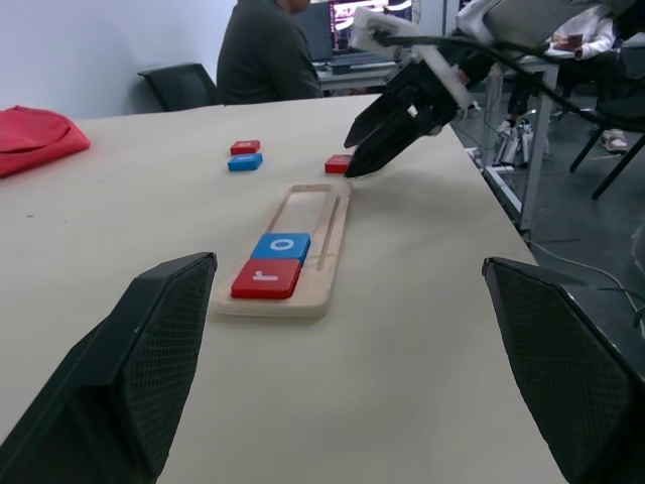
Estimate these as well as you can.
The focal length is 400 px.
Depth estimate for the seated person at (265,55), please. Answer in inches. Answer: 38.5 inches.
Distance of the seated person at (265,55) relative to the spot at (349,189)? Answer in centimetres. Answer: 77.0 centimetres.
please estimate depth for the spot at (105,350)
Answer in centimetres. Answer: 6.1 centimetres.
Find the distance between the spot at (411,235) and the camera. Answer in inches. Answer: 10.7 inches.
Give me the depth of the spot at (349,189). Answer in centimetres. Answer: 35.2 centimetres.
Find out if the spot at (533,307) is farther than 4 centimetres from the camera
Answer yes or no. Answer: Yes.
